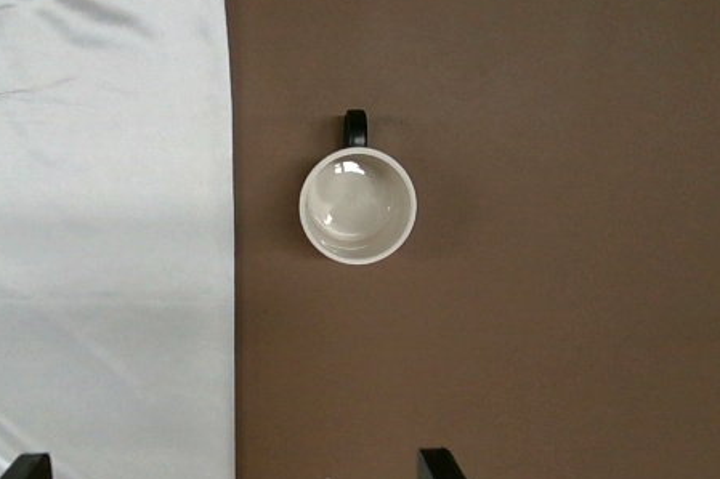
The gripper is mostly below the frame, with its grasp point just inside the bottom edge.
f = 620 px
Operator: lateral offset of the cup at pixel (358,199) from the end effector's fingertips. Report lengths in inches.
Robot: Close to 3.5 in to the right.
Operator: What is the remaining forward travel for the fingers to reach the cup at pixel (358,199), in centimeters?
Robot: That'd be 42.5 cm.
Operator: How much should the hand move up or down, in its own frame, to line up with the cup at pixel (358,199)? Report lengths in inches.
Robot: It's 1.7 in up.
